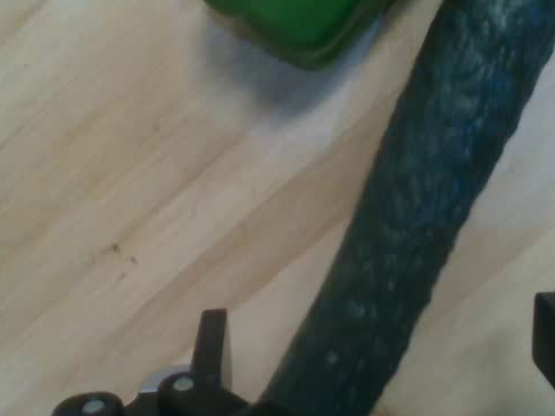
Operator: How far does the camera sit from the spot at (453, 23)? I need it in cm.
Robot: about 19.9 cm
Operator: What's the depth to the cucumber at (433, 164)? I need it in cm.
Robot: about 19.3 cm
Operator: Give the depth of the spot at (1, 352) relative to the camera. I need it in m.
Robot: about 0.261 m
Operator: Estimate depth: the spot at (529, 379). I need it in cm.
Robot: about 23.4 cm
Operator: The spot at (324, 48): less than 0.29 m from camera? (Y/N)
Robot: Y
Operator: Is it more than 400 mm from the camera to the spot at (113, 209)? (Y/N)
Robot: N
